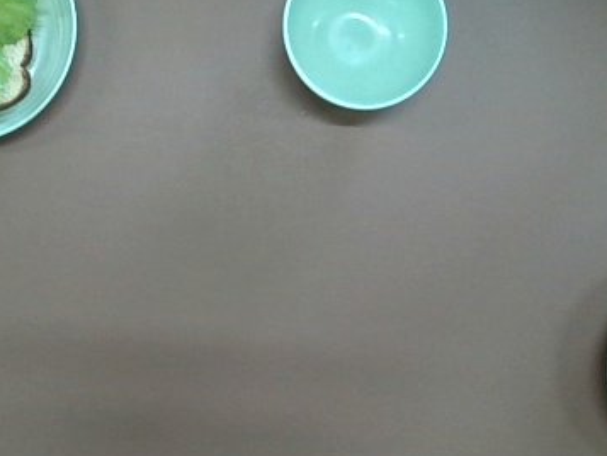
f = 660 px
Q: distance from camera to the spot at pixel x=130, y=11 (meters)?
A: Approx. 0.572m
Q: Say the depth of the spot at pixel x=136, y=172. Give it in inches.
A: Approx. 22.7in
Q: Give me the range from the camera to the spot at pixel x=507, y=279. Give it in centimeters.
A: Approx. 62.4cm
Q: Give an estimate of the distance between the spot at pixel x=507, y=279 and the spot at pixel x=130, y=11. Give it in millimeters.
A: Approx. 416mm
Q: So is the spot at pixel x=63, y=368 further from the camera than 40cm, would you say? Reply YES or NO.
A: YES
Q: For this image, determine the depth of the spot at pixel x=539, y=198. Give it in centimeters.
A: Approx. 62.5cm
